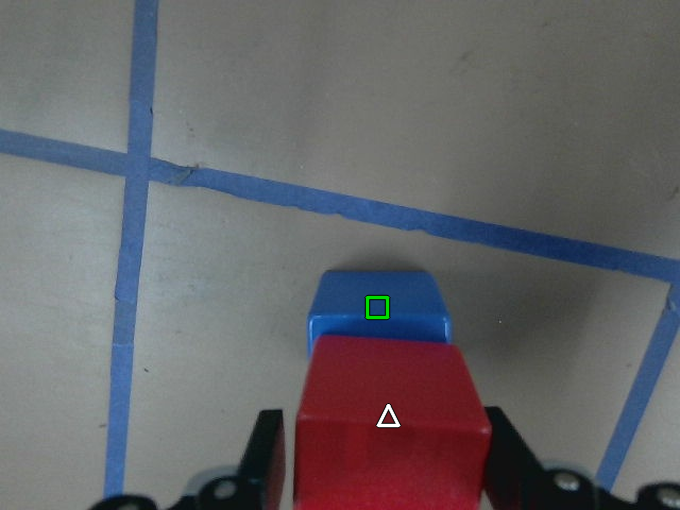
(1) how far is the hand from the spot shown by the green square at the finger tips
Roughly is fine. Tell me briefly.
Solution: I estimate 4 cm.
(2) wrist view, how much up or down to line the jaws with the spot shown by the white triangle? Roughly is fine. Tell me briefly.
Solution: Jog 2 cm up.
